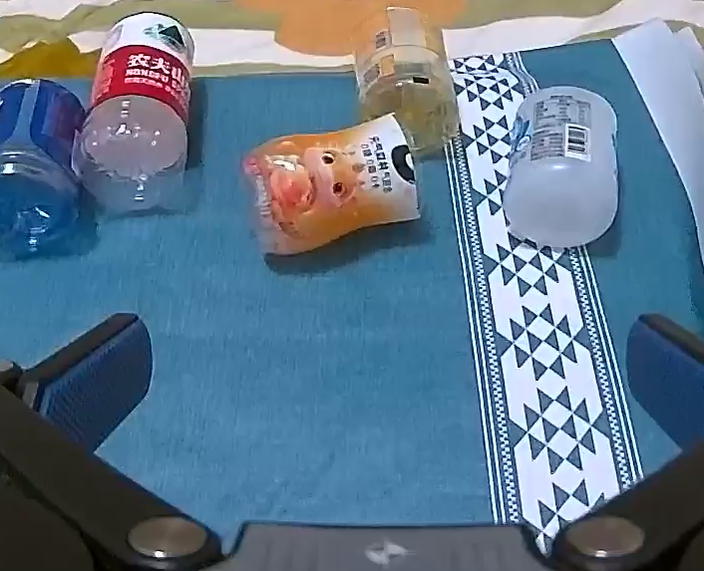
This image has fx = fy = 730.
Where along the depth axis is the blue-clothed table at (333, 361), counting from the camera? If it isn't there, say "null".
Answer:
35.6cm
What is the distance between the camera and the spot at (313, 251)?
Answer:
39.6cm
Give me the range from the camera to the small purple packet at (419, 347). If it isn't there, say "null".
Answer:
null
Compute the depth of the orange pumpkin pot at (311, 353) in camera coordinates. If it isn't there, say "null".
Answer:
null
